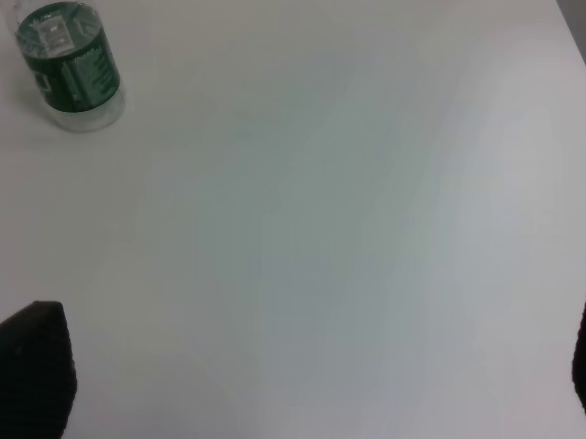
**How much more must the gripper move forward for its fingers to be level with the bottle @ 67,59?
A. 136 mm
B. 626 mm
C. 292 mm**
C.

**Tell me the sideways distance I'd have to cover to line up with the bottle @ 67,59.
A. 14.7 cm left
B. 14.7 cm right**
A.

